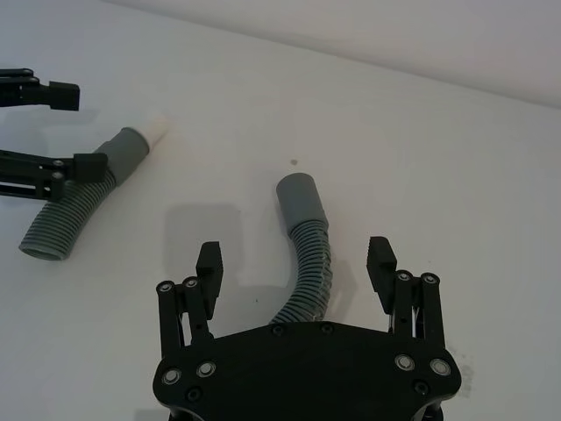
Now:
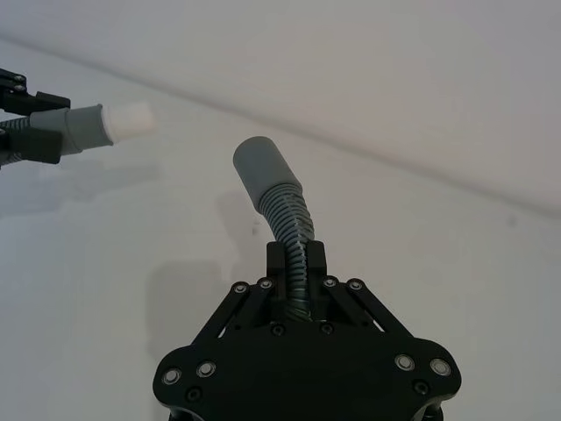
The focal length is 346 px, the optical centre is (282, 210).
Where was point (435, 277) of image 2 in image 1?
[492, 198]
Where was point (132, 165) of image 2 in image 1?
[151, 102]
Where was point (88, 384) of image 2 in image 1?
[148, 332]
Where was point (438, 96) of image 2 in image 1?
out of view
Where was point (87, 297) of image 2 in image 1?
[130, 246]
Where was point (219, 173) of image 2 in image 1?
[246, 103]
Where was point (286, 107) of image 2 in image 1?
[311, 20]
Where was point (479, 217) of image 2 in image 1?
[536, 129]
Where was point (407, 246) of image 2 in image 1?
[459, 166]
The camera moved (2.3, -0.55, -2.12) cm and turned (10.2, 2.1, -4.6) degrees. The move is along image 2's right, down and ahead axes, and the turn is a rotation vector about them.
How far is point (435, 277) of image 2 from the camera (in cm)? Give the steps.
In image 1: (492, 198)
Lens distortion: small
Corrected for the turn = (492, 198) rotated by (-10.2, -2.1, 4.6) degrees = (476, 276)
Shift in x = 476 - 435 = 41 px
Pixels from centre = 476 - 282 = 194 px
Depth = (focal length * move right - pixels from centre * move ahead) / shift = (346 * 2.3 - 194 * (-2.12)) / 41 = (795.8 - (-411.28)) / 41 = 1207.08 / 41 = 29.4 cm
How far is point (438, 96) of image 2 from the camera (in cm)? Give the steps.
In image 1: out of view, so can't triangulate
Depth ≈ 30.3 cm
